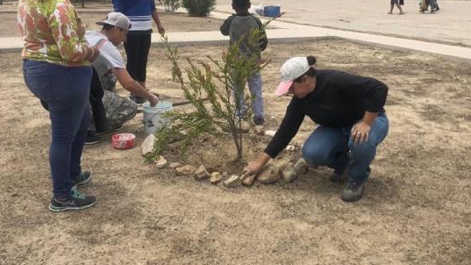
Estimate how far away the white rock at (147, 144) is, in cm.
437.5
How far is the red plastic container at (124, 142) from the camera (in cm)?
455.5
